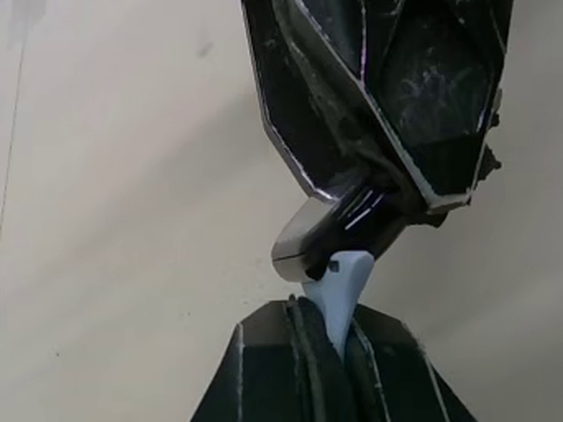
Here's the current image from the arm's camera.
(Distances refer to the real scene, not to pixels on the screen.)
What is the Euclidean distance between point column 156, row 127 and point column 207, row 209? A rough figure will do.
8cm.
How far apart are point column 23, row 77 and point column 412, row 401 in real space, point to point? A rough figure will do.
45cm.
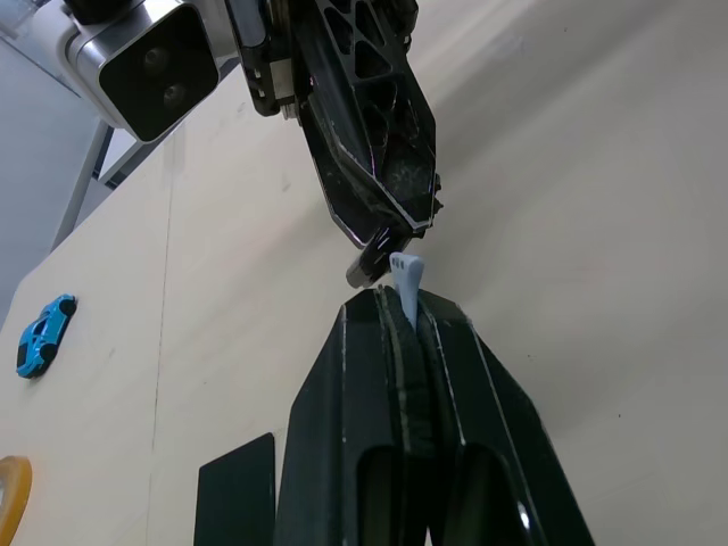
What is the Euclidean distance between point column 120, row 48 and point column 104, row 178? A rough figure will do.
98cm.
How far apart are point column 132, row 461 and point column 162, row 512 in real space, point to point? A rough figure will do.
6cm.
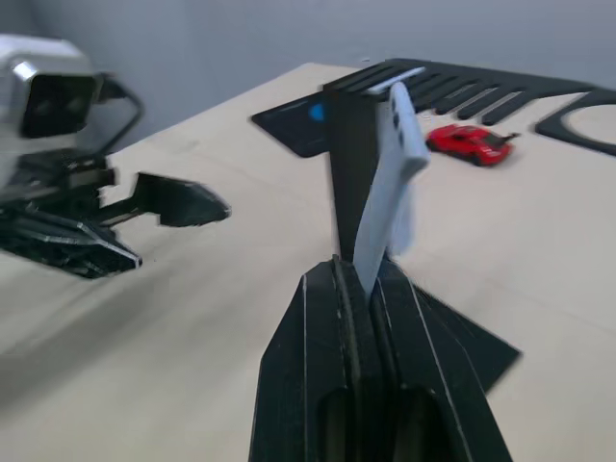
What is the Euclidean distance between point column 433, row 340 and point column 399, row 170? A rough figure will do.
3cm.
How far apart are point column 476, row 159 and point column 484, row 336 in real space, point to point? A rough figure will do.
23cm.
